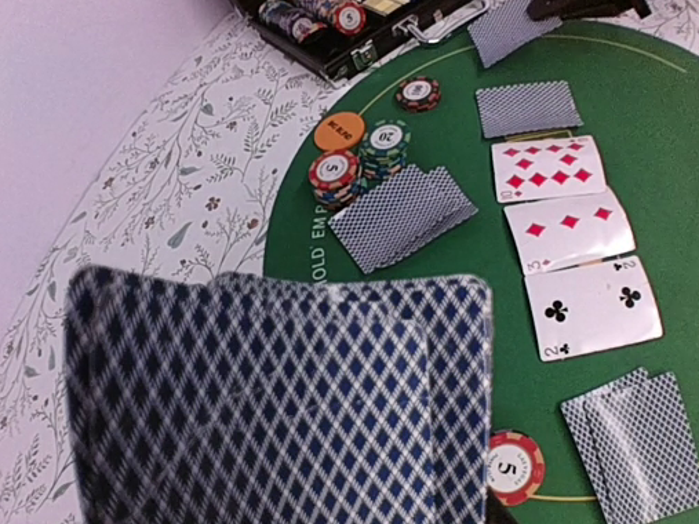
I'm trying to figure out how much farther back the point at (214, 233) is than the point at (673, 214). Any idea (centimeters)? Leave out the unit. 13.7
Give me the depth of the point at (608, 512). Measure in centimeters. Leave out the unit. 21.3
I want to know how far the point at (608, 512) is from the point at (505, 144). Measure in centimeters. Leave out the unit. 28.1
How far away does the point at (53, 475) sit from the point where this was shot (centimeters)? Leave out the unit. 35.4
